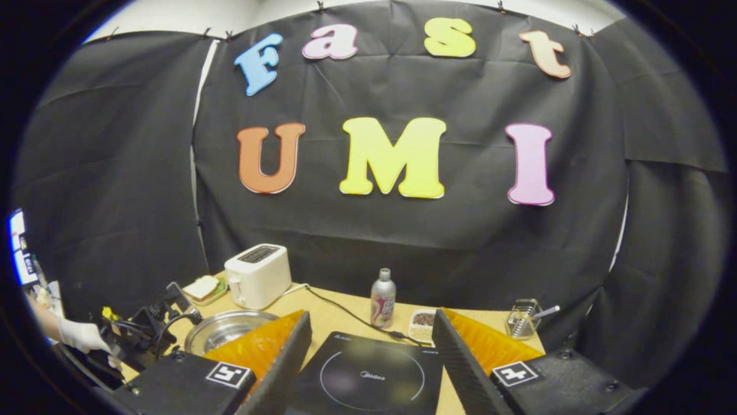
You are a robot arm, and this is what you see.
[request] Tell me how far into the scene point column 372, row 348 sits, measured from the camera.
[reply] 464 mm
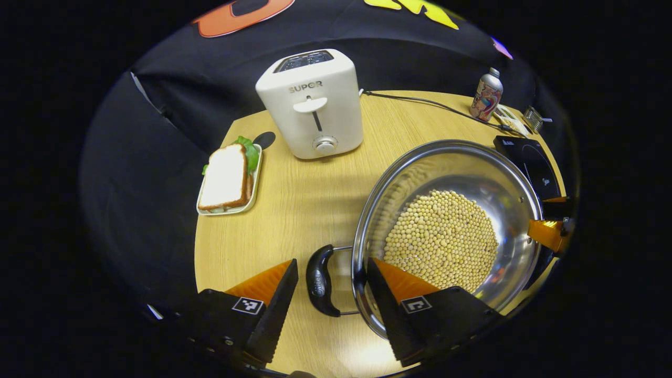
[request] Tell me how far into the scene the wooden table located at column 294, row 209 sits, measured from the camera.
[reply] 238 mm
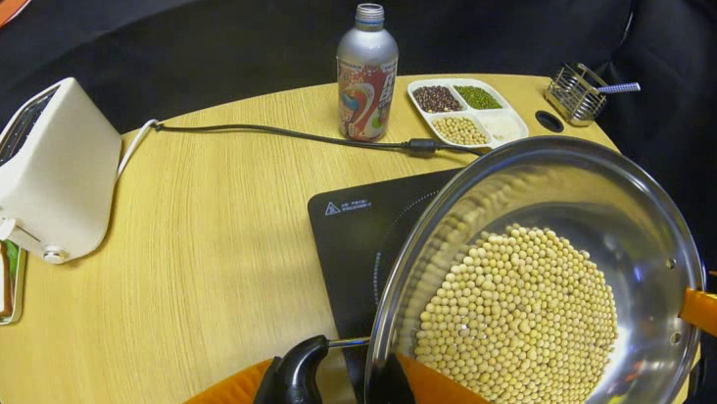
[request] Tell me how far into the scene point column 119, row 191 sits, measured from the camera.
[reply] 101 mm
